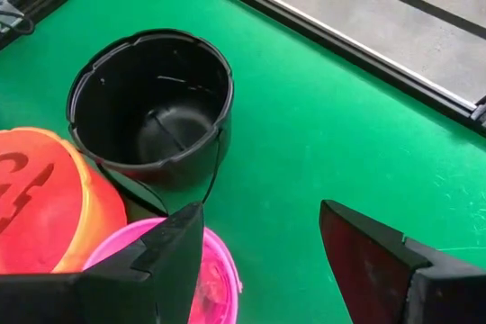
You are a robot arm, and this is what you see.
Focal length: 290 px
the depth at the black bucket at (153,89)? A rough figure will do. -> approx. 40 centimeters
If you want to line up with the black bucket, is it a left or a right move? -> left
